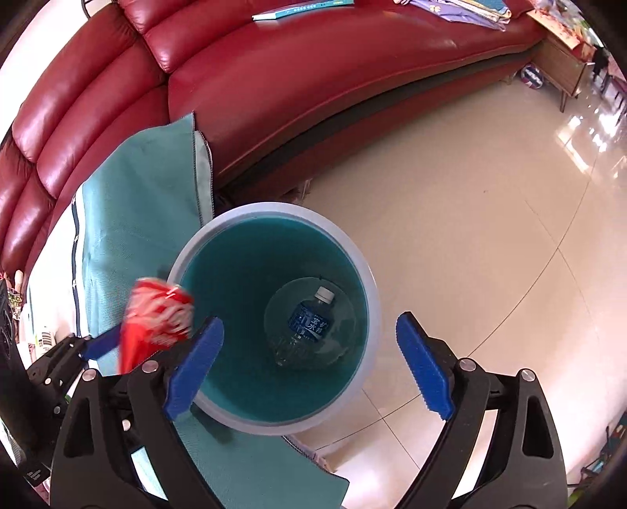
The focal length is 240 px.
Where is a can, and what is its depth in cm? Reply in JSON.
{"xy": [160, 310], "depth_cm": 15.6}
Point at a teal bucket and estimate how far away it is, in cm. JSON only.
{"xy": [255, 248], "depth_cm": 30.1}
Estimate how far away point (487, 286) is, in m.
0.540
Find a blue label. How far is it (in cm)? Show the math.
Position in the image: (308, 324)
Opposite edges: (292, 314), (324, 333)
Size in the image = sqrt((324 - 292)**2 + (333 - 314)**2) = 37 px
Actual size ~ 6.2 cm
Depth = focal length * actual size / size in the image = 240 * 6.2 / 37 = 40.2 cm
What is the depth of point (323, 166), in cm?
58.8
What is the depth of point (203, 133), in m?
0.352
